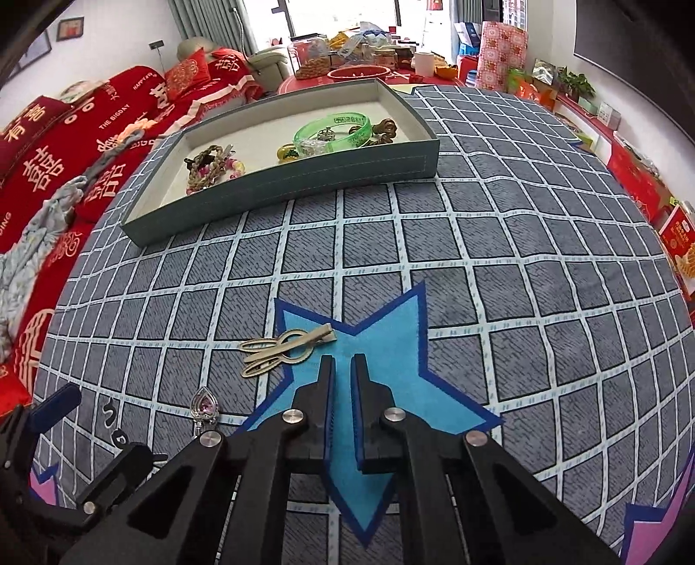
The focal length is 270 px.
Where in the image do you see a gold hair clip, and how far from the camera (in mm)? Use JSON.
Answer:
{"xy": [287, 348], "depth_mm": 137}

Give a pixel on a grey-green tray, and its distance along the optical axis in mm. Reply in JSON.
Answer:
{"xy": [304, 183], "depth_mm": 188}

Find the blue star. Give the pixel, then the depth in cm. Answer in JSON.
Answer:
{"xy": [382, 348], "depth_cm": 13.2}

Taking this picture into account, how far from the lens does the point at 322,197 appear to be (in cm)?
19.7

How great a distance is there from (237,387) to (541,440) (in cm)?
16.4

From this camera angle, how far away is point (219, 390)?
0.13 m

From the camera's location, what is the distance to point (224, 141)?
29.3 cm

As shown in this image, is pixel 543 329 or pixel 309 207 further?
pixel 309 207

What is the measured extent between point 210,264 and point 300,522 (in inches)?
6.89

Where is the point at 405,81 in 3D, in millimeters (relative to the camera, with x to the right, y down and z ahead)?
(220, -726, 664)

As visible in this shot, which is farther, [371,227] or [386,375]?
[371,227]

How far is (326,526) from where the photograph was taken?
9.1 centimetres

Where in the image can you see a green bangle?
[332, 131]

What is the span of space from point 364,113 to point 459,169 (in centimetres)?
15.8

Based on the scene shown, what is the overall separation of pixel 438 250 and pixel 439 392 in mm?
86

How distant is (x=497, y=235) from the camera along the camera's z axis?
0.16m

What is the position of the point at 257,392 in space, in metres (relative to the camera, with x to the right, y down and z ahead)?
(-0.043, 0.050, 0.130)

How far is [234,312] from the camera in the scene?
156 millimetres

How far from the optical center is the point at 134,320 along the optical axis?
168 millimetres

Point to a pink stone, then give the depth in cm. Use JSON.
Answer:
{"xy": [204, 407], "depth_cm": 12.7}

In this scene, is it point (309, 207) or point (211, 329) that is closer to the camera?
point (211, 329)

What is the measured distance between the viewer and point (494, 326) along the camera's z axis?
0.416 feet
